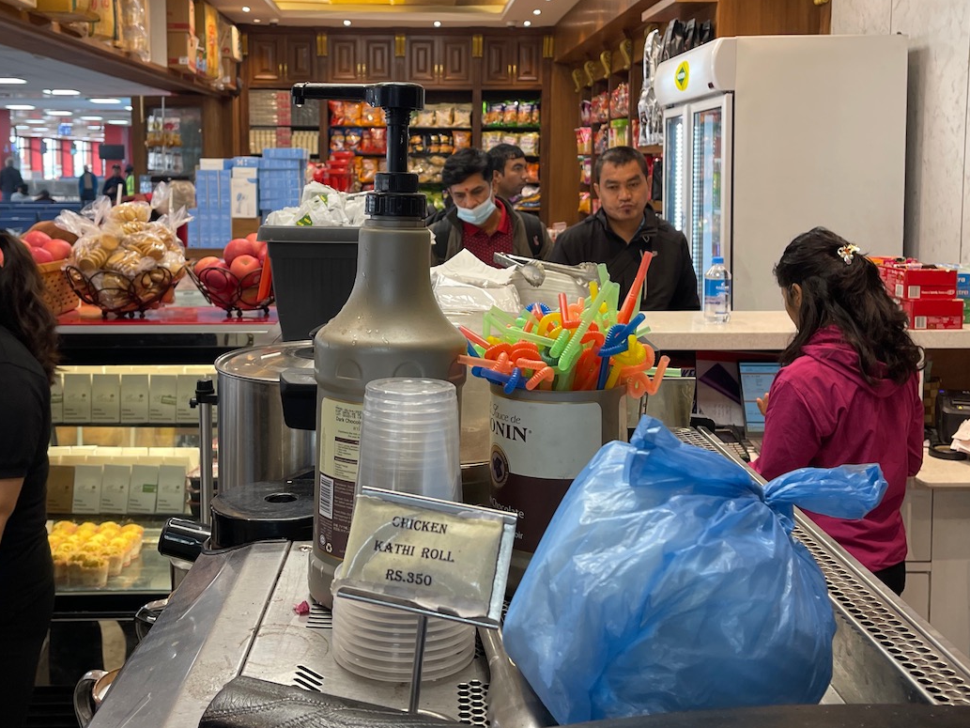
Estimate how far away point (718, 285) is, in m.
3.45
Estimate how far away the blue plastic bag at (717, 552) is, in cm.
66.2
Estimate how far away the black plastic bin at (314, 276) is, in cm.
165.6
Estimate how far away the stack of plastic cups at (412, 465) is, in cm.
79.8
